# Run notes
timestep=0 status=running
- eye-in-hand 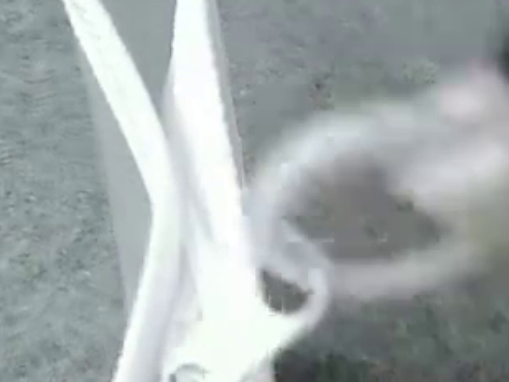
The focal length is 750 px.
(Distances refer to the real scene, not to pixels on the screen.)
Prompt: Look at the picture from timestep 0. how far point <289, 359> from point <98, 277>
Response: 8.9 cm

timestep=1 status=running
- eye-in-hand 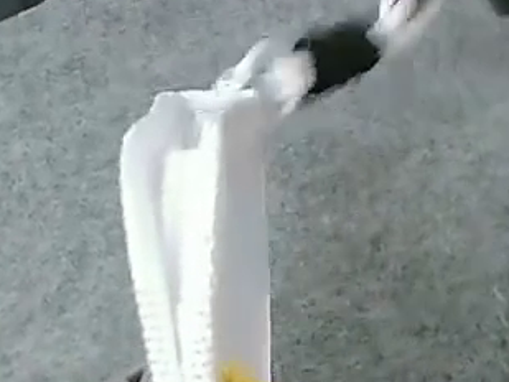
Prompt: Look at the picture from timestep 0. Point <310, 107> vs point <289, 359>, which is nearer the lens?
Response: point <289, 359>

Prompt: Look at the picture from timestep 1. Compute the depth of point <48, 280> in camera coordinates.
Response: 38.8 cm

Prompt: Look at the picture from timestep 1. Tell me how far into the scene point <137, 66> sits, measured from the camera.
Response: 48.5 cm

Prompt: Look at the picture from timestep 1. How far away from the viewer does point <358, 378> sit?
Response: 34.4 cm

